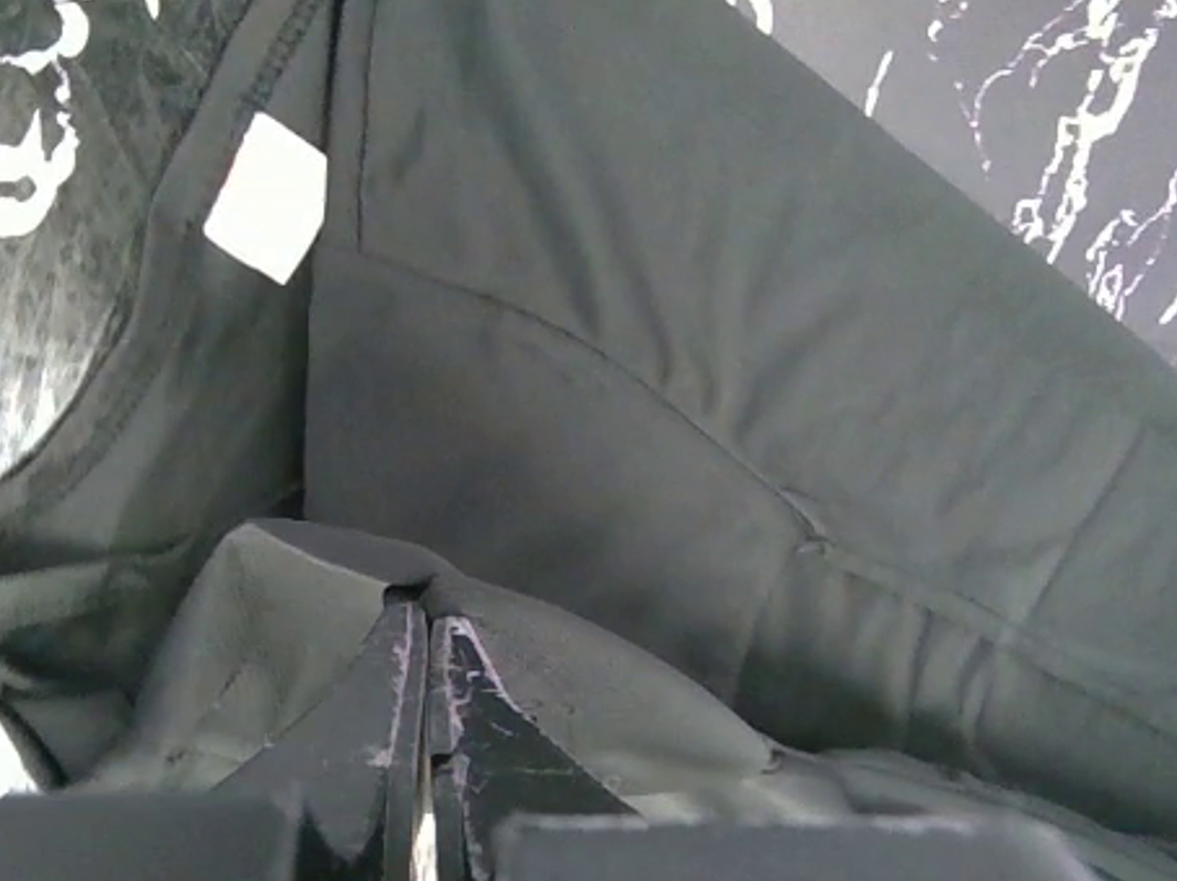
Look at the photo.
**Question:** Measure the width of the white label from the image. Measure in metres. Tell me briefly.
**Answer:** Approximately 0.024m.

